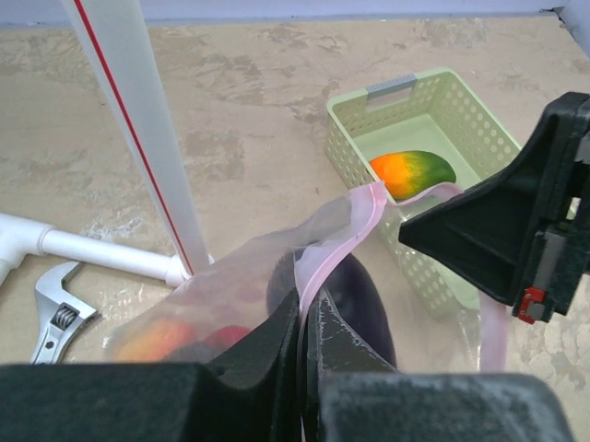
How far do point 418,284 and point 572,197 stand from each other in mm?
299

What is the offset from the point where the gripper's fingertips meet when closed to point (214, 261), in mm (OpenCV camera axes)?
(-95, 19, 305)

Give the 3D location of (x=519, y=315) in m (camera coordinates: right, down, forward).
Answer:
(0.108, 0.045, 0.179)

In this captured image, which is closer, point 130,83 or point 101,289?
point 130,83

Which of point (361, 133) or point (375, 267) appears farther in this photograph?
point (361, 133)

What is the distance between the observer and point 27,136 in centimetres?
50.5

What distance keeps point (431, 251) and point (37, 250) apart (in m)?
0.387

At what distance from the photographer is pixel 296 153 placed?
1.768ft

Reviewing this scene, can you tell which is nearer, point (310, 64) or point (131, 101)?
point (131, 101)

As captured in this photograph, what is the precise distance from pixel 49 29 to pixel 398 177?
0.535 meters

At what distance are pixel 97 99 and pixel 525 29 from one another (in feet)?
2.556

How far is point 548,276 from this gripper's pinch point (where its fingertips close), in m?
0.108

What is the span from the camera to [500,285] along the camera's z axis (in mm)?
200

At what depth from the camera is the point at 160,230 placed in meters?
0.466

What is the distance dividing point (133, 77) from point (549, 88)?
29.44 inches

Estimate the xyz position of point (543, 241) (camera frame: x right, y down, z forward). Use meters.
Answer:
(0.108, 0.009, 0.162)

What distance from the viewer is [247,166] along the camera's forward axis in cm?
52.0

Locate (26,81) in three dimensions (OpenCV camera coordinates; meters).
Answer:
(-0.347, -0.181, 0.545)

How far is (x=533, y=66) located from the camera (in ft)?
2.280

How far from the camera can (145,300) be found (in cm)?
42.6

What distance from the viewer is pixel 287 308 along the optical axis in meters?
0.114

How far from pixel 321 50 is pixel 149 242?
0.408m

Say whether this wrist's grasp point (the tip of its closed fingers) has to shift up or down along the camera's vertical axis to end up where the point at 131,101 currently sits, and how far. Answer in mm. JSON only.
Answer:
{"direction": "up", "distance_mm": 77}

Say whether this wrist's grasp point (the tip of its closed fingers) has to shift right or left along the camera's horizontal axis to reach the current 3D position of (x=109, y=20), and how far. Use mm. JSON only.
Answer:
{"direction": "left", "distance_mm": 70}

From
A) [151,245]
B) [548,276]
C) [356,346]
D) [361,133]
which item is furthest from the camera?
[361,133]

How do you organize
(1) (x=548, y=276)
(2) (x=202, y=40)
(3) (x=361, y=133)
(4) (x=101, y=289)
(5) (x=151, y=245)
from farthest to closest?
(2) (x=202, y=40), (3) (x=361, y=133), (5) (x=151, y=245), (4) (x=101, y=289), (1) (x=548, y=276)

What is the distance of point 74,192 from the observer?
47.7 cm
